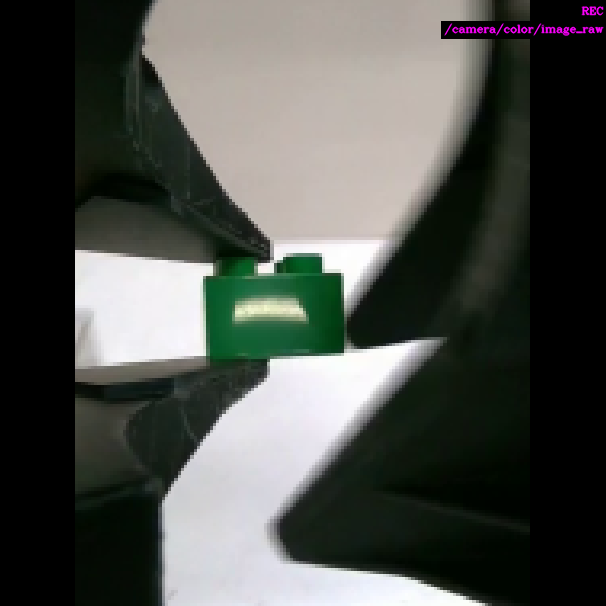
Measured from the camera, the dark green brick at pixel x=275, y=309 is 127 mm away.
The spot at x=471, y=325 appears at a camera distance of 80 mm.
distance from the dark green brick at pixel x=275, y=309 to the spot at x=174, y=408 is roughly 48 mm
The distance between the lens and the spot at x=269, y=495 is 407 mm.
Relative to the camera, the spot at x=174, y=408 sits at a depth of 83 mm.
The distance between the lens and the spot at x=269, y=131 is 591 mm.
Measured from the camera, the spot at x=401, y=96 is 580 mm away.
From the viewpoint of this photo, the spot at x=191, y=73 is 548 mm away.
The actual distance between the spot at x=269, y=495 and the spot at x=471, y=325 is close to 358 mm.
